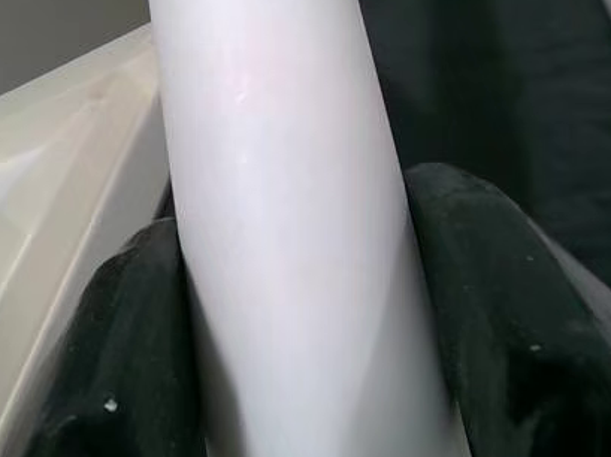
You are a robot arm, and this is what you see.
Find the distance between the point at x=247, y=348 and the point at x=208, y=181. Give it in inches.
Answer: roughly 0.9 in
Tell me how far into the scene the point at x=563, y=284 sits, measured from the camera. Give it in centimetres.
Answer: Looks like 6.4 cm.
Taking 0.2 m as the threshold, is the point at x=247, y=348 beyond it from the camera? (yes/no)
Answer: No.
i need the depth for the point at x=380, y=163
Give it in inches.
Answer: Maybe 3.2 in.
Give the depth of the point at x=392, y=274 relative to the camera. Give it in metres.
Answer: Approximately 0.076 m.
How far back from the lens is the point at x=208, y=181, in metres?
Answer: It's about 0.079 m away.
